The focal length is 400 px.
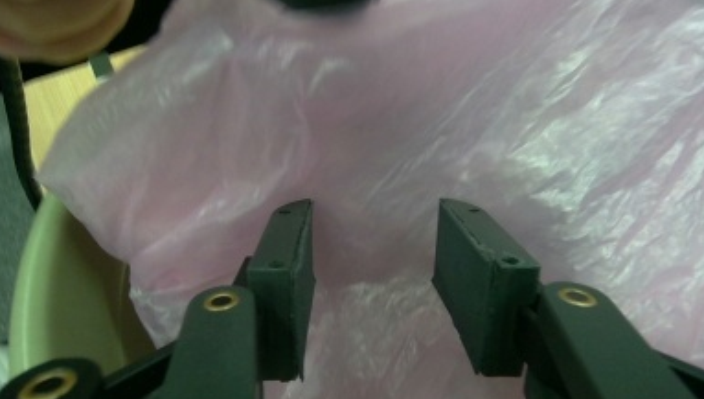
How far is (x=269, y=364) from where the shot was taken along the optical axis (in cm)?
7.3

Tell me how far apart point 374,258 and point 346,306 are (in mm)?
17

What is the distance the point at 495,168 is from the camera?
0.436ft

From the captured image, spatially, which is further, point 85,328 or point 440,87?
point 440,87

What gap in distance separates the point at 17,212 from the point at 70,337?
4.244 ft

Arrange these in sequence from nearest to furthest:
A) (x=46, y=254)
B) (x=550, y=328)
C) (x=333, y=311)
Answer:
(x=550, y=328) → (x=46, y=254) → (x=333, y=311)

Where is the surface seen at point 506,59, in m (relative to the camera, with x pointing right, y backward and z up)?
(0.056, -0.146, 0.051)

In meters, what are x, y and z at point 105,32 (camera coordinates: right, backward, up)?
(-0.083, -0.133, 0.057)

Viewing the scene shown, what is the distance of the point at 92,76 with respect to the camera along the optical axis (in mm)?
444

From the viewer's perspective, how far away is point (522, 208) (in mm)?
129

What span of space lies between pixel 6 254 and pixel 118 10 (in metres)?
1.21

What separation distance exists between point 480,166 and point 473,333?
0.224 feet

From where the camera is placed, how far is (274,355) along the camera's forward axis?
0.238ft

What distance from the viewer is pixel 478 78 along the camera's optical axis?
0.14m

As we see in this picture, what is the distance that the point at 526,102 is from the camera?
14.3 centimetres

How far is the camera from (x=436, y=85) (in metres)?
0.14

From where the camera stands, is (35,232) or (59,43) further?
(59,43)

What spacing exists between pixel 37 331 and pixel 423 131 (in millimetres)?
117

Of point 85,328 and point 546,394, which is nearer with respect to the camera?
point 546,394

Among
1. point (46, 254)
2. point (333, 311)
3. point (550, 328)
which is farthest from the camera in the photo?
point (333, 311)

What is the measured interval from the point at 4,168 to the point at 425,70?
4.826ft

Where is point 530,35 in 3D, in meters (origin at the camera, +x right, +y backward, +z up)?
(0.066, -0.150, 0.061)

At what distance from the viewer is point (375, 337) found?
0.12 meters
